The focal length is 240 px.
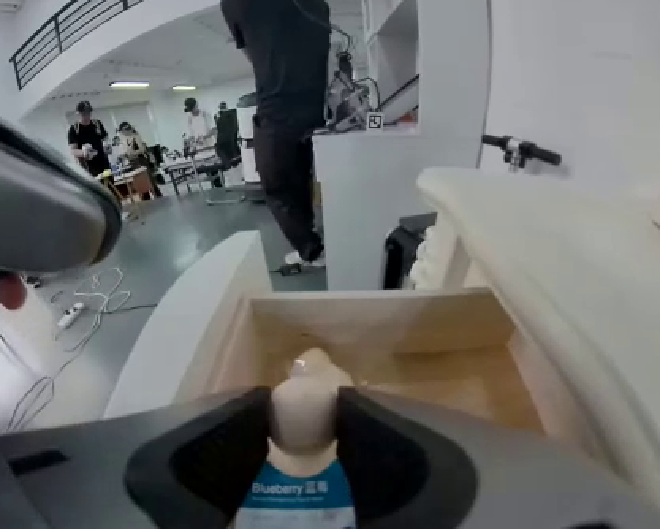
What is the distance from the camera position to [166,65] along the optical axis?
3037mm

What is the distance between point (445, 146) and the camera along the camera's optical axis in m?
0.766

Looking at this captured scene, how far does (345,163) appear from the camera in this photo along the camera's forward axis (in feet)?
2.672

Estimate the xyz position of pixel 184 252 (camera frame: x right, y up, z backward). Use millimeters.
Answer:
(-1184, 101, -1741)

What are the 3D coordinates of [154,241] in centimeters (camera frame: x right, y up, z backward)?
(-167.5, 22.8, -193.9)

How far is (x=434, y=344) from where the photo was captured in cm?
21.8

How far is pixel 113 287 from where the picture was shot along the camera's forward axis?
135.5 cm

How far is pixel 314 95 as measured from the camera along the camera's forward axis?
885 millimetres

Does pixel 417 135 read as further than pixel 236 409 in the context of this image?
Yes

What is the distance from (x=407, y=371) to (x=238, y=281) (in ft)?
0.570

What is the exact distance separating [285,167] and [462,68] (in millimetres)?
807

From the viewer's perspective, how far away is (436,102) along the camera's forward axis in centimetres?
68.2

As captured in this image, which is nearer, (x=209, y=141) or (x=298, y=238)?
(x=298, y=238)

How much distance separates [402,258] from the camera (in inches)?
23.43

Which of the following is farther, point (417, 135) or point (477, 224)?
point (417, 135)

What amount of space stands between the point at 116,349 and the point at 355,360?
4.592 ft

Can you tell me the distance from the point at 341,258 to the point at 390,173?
16.14 inches
